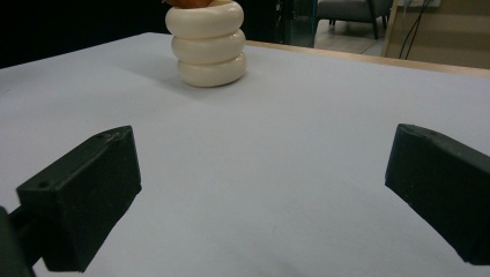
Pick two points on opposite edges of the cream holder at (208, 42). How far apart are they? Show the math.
Real span ≈ 9.8 cm
Opposite edges: (173, 50), (244, 38)
Span in the image = √((244 − 173)² + (50 − 38)²) = 72 px
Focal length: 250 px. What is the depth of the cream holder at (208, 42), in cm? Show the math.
Distance = focal length × real span / span in the image = 250 × 9.8 / 72 = 34.0 cm
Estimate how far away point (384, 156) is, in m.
0.206
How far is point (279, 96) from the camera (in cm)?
31.3
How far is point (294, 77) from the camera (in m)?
0.359
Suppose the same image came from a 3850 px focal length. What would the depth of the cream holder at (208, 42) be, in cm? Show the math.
Distance = focal length × real span / span in the image = 3850 × 9.8 / 72 = 524.0 cm
